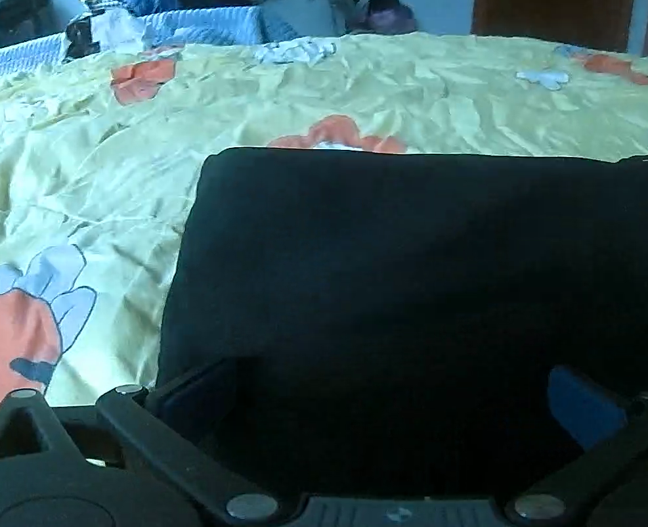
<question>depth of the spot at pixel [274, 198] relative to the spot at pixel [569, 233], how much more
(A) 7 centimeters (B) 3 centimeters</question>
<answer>B</answer>
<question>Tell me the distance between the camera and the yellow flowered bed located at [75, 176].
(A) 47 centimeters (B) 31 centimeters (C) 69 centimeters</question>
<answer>B</answer>
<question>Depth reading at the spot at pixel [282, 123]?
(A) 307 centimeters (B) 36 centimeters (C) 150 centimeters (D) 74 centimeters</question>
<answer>B</answer>
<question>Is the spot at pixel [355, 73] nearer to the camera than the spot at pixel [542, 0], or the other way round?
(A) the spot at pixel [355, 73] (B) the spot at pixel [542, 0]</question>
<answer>A</answer>
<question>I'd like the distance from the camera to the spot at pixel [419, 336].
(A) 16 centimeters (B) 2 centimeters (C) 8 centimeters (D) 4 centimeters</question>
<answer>A</answer>
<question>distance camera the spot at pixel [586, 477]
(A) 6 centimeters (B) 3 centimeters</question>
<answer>A</answer>
